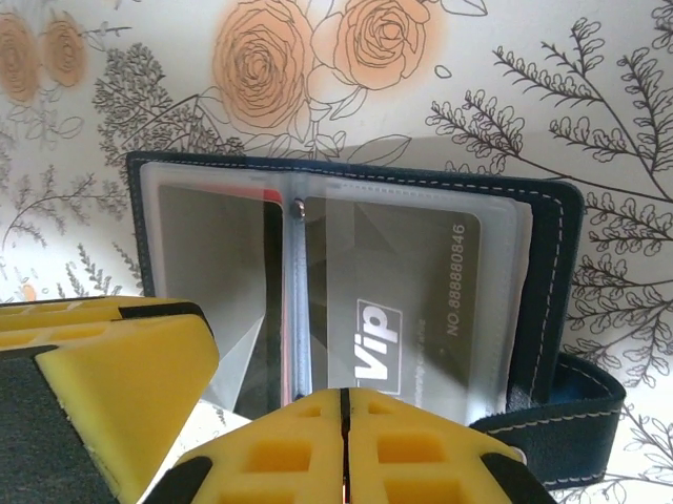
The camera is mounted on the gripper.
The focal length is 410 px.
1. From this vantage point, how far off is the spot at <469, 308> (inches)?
~4.1 inches.
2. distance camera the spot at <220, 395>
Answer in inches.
~6.2 inches.
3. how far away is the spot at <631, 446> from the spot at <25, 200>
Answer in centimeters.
~28.1 centimeters.
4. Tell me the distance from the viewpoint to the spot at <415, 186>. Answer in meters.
~0.104 meters.
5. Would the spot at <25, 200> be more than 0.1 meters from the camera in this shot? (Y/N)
Y.
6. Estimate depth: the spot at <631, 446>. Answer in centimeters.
~10.4 centimeters.
